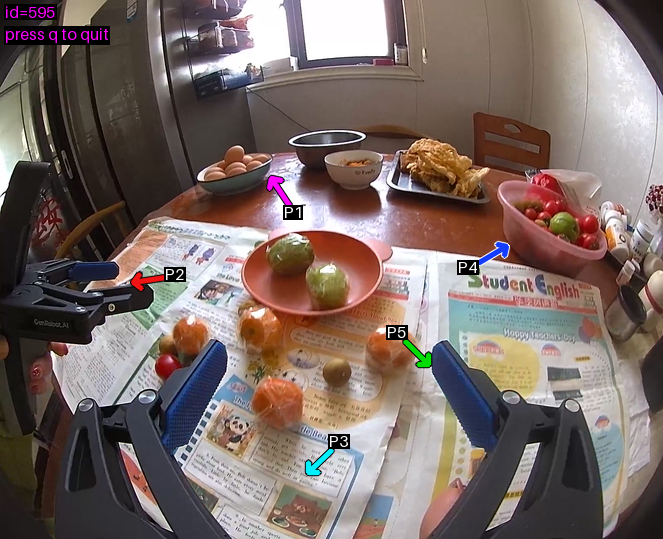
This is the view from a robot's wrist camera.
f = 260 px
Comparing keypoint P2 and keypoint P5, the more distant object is keypoint P2.
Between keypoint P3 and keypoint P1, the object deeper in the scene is keypoint P1.
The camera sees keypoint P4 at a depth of 31.7 cm.
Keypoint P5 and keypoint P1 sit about 52.6 cm from each other.
